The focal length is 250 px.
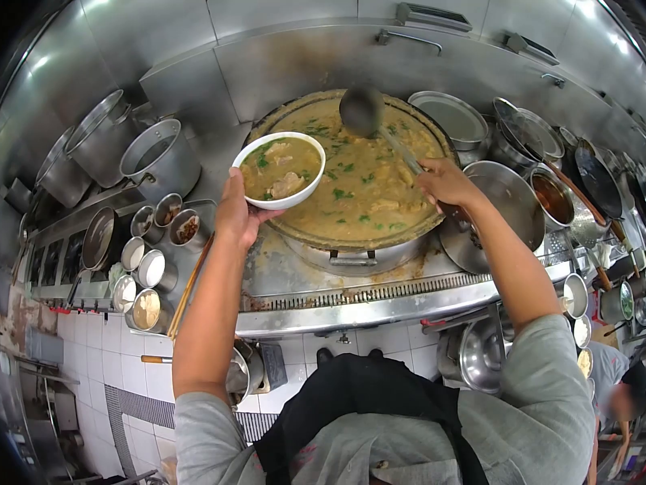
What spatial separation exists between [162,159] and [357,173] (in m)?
0.602

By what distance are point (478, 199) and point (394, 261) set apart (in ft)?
1.302

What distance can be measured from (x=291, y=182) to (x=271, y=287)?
395mm

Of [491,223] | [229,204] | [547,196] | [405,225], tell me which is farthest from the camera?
[547,196]

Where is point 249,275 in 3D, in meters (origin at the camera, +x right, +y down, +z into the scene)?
(-0.226, 0.100, 0.730)

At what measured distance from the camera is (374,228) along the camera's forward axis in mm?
500

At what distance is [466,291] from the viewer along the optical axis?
0.586 meters

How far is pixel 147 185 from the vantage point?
26.16 inches

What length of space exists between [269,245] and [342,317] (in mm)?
322

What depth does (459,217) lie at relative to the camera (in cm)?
34.9

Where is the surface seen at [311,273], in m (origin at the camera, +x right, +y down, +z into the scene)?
(-0.034, 0.090, 0.726)

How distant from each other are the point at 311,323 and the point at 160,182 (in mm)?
655

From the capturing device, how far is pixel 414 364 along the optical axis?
45.91 inches

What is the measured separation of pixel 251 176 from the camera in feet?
1.389

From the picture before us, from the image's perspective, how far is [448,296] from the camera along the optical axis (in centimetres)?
58.9

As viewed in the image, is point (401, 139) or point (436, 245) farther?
point (436, 245)

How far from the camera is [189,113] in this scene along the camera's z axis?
0.880 meters

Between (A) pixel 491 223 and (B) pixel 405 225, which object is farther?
(B) pixel 405 225

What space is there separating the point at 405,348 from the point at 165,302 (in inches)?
45.92

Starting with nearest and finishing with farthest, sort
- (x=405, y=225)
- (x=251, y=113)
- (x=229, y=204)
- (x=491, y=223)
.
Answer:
(x=491, y=223) → (x=229, y=204) → (x=405, y=225) → (x=251, y=113)

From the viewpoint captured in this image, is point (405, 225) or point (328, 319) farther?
point (328, 319)

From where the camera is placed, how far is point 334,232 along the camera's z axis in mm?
505

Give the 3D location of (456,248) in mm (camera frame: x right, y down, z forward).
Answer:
(414, 16, 695)
